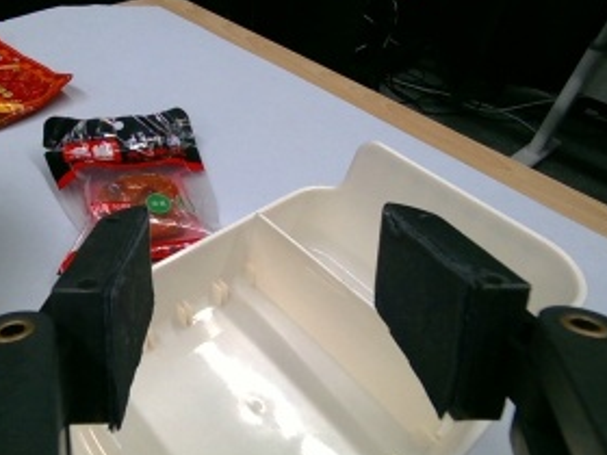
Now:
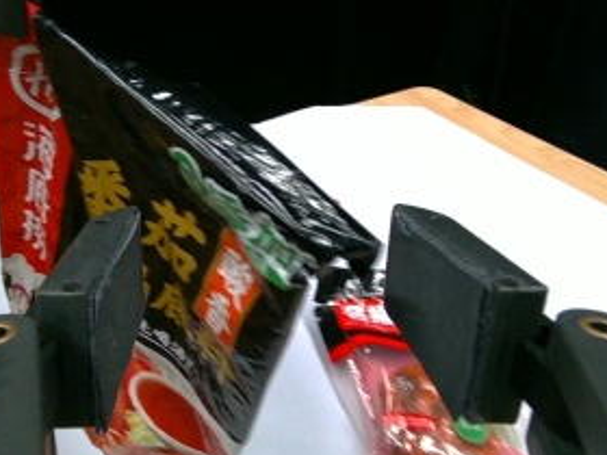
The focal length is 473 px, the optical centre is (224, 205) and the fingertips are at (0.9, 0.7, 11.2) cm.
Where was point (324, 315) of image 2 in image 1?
[53, 158]
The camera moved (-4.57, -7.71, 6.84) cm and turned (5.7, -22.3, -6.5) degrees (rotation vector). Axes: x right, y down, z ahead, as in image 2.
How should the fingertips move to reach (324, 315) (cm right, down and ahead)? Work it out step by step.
Match in image 1: (53, 158)
Lens distortion: small
Corrected for the turn = (53, 158) rotated by (-5.7, 22.3, 6.5) degrees = (248, 199)
Disparity in y = 199 - 315 = -116 px
Pixels from centre = 199 - 205 = -6 px
Depth = (focal length · move down - pixels from centre · move ahead) / disparity = (473 · (-7.71) - (-6) · 6.84) / (-116) = (-3646.83 - (-41.04)) / (-116) = -3605.79 / (-116) = 31.1 cm
Right of the camera = (x - centre x) · depth / focal length = (324 - 224) · 31.1 / 473 = 6.6 cm
Down from the camera = (y - centre y) · depth / focal length = (315 - 205) · 31.1 / 473 = 7.2 cm
Offset = (right, down, depth) - fingertips = (6.6, 7.2, 31.1) - (0.9, 0.7, 11.2) = (5.7, 6.5, 19.9) cm
Between the fingers? no
